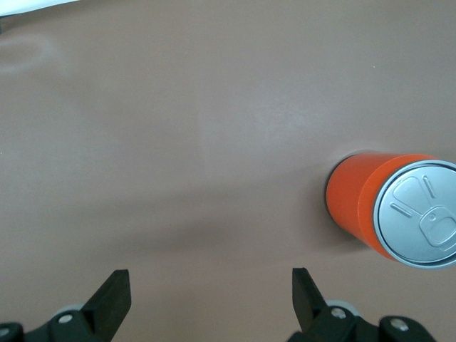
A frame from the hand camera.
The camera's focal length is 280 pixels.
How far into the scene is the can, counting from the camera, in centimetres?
40.3 cm
